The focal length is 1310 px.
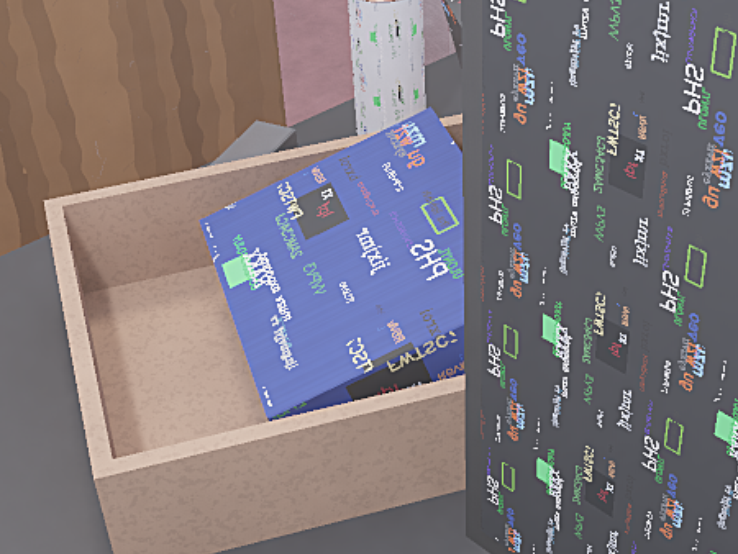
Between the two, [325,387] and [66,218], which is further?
[66,218]

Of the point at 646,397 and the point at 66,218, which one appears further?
the point at 66,218

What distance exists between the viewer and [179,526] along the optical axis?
0.679 metres

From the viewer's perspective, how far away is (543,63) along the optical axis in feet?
1.275

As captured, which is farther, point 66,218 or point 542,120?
point 66,218

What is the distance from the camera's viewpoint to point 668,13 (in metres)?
0.347

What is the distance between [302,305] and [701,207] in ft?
1.319

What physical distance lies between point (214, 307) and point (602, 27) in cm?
53.0

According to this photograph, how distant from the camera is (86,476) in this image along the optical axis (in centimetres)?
74.9

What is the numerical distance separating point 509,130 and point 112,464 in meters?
0.325

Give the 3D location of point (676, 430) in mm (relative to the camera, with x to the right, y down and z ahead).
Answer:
(98, 49, 422)

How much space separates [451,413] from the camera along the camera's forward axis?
688 mm

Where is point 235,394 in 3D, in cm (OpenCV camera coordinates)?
(-8.1, 7.1, 79.3)

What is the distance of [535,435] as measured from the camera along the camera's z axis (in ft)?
1.576

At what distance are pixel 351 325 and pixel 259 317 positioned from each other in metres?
0.062

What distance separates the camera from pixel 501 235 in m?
0.441

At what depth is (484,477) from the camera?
0.520 m

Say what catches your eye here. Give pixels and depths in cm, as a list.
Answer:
- can [386,46]: 93.8 cm
- box [350,271]: 75.6 cm
